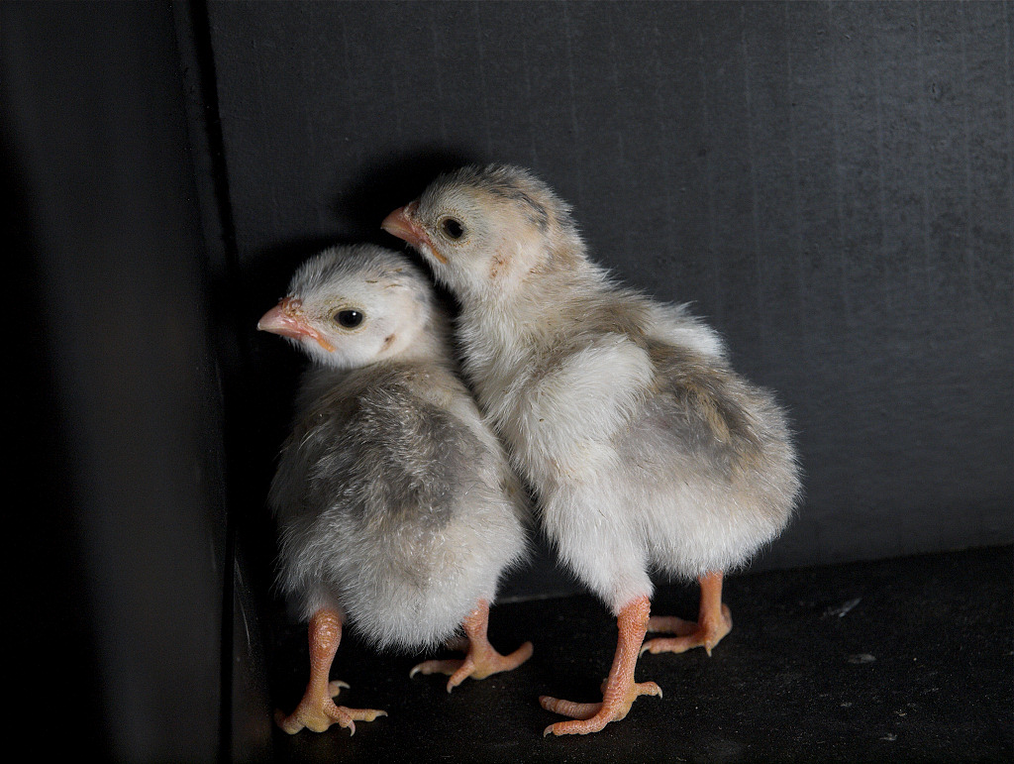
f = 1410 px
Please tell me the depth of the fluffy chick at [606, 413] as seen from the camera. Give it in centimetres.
25.6 cm.
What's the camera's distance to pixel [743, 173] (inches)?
12.0 in.
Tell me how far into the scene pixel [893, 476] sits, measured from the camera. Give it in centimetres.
32.6 cm.
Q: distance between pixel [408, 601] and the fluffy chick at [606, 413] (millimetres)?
49 mm.
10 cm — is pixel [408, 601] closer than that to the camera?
No.
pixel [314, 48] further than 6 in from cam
Yes.
